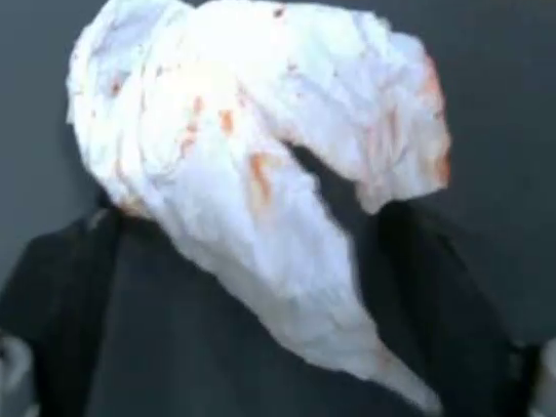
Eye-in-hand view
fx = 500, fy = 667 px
Q1. Please determine how far apart the surface at (552, 210) and the surface at (506, 175) are. (Unit: centimetres) Answer in JSON.
A1. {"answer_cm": 1.2}

Q2. Farther one, the surface at (491, 69) or the surface at (531, 291)? Answer in JSON.
A2. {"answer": "surface at (491, 69)"}

Q3. Which is closest to the camera between the surface at (136, 225) and the surface at (506, 175)? Answer in JSON.
A3. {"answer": "surface at (136, 225)"}

Q4. Estimate how far from the lens the surface at (511, 270) is. (Unit: centimetres) Answer in JSON.
A4. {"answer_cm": 11.9}

Q5. What's the depth of the surface at (552, 210) in this frame? (Unit: centimetres) Answer in JSON.
A5. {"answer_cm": 12.8}

Q6. The surface at (379, 261) — depth? (Unit: centimetres) Answer in JSON.
A6. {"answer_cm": 11.9}

